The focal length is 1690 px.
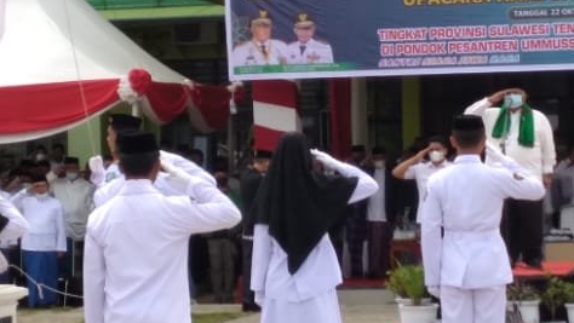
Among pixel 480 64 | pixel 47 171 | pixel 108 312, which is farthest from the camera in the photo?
pixel 47 171

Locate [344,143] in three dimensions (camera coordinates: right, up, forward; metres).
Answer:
(0.73, 0.23, 21.57)

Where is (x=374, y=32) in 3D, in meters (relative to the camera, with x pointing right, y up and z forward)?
(0.92, 1.36, 17.68)

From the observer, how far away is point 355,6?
17696 mm

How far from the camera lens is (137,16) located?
22151mm

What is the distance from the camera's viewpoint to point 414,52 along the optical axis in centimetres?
1760

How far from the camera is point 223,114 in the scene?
2126 centimetres

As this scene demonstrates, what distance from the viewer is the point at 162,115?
18859 millimetres

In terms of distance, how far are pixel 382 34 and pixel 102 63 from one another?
320 cm

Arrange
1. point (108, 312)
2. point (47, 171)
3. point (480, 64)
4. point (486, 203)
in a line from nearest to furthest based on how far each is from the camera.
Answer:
point (108, 312), point (486, 203), point (480, 64), point (47, 171)

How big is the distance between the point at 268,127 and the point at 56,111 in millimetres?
2289

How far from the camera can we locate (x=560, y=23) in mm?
17384

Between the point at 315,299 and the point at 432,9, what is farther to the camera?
the point at 432,9

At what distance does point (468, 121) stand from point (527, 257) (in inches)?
238

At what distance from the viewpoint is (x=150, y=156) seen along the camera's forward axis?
8.36 metres

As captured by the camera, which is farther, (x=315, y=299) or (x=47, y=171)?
(x=47, y=171)

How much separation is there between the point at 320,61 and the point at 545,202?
321 cm

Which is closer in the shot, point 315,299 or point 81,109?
point 315,299

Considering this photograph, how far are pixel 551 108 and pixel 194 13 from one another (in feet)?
16.1

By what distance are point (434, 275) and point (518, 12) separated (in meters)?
7.51

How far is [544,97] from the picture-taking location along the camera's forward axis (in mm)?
22487

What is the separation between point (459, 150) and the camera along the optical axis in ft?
33.6

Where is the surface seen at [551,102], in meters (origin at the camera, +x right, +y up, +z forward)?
(3.52, 0.79, 22.49)
